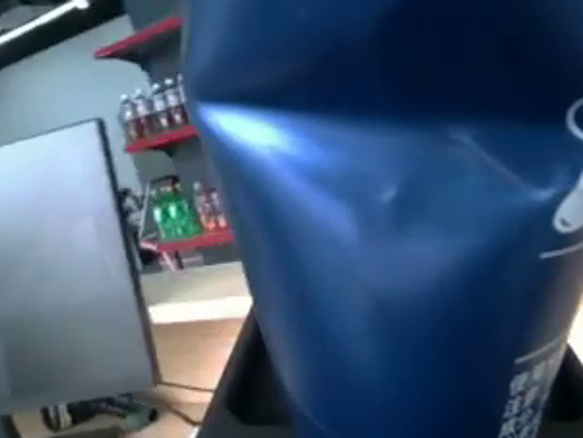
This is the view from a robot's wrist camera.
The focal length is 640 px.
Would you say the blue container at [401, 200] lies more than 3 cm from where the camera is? Yes.
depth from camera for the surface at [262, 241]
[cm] 5.5 cm.
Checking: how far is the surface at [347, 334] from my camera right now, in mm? 54 mm.
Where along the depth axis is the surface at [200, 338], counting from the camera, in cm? 77.0 cm.
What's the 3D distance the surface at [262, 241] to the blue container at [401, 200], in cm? 1.3 cm.
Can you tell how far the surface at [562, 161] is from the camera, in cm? 4.9 cm.
